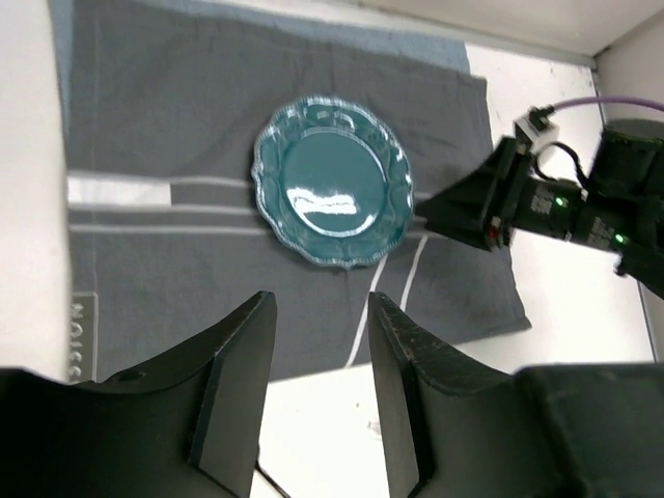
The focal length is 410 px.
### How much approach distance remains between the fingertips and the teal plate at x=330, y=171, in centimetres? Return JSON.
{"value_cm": 29.7}

